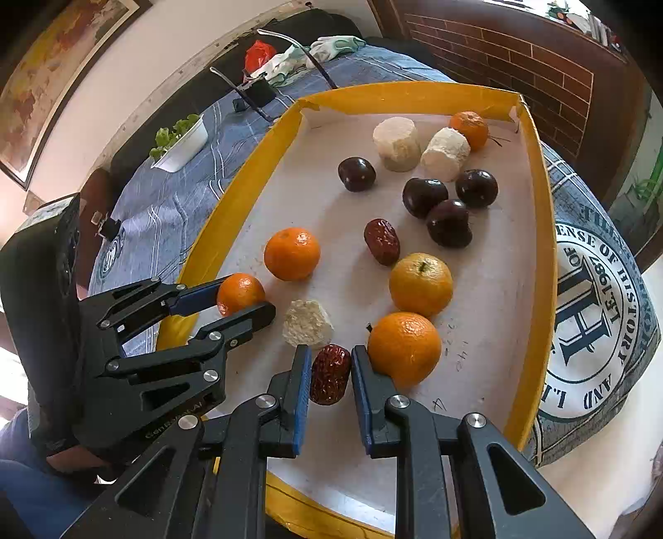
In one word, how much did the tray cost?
Unknown
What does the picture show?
Black grippers reach over a yellow-rimmed white tray holding oranges, red dates, dark round fruits and pale lumpy pieces, set on a blue cloth.
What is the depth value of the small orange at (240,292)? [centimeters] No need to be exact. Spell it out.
sixteen centimetres
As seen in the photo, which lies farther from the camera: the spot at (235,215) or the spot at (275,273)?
the spot at (235,215)
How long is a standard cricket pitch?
A cricket pitch is 22 yards long, about 20 metres.
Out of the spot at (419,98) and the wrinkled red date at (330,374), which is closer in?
the wrinkled red date at (330,374)
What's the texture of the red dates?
Wrinkled and shiny
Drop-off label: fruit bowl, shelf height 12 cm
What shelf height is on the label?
12 cm
